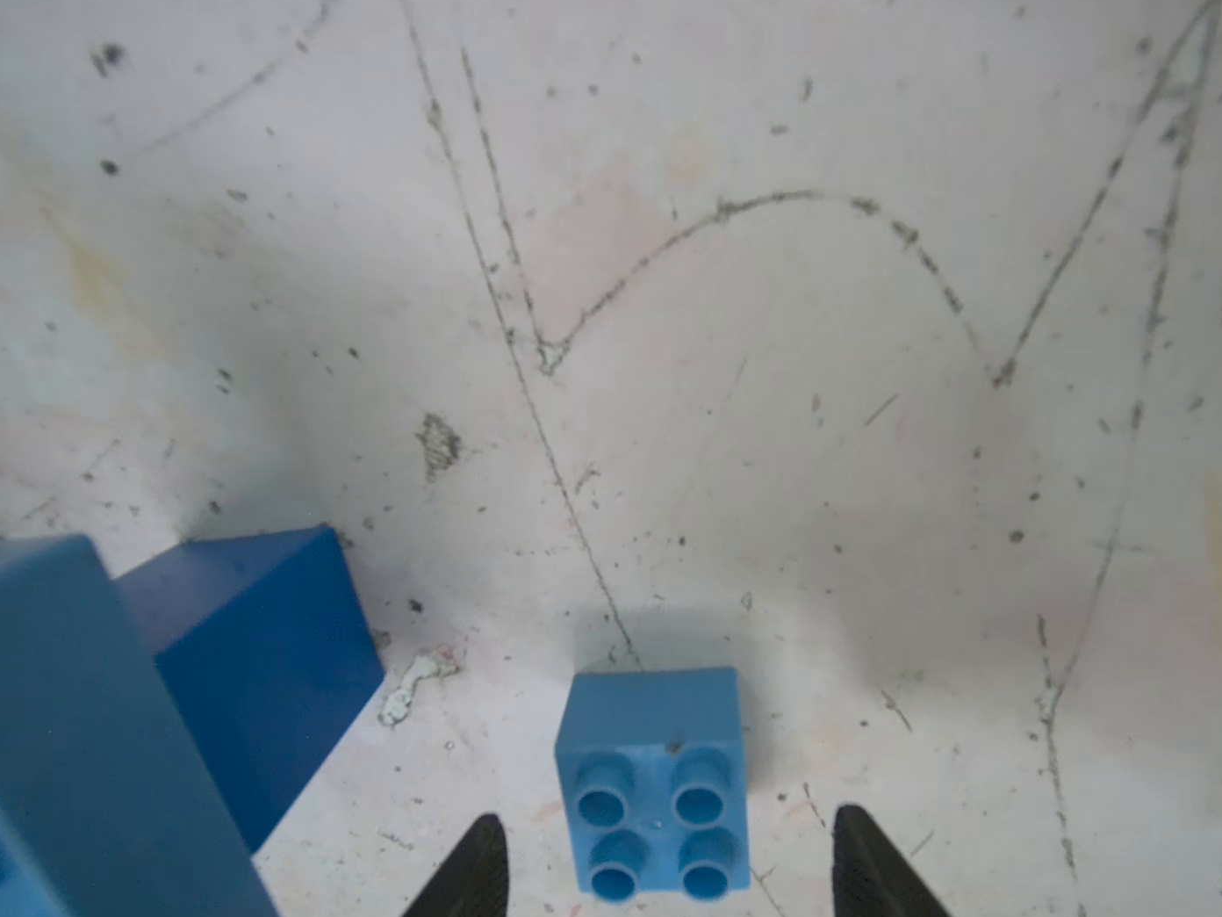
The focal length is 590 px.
Could you tell me the width of the small light blue brick near (650, 757)? Report lengths in inches. Answer in a sentence.
That'd be about 1.2 inches.
Give the depth of the small light blue brick near (650, 757) relative to the camera. Report lengths in inches. Tell me briefly.
3.9 inches from the camera.
